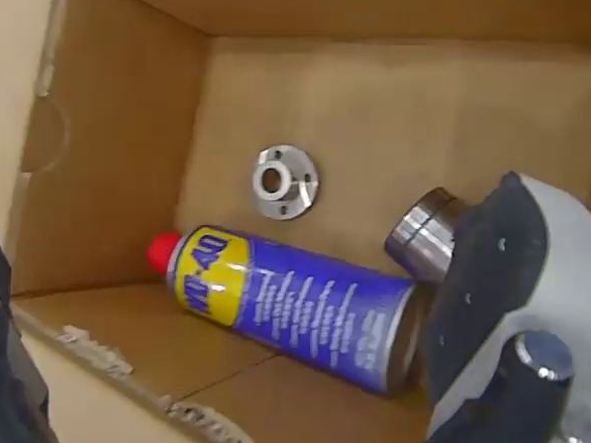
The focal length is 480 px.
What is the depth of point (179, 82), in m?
0.398
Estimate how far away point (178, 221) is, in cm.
42.7
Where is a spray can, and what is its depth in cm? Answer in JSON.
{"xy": [299, 312], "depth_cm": 28.5}
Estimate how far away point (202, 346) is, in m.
0.303
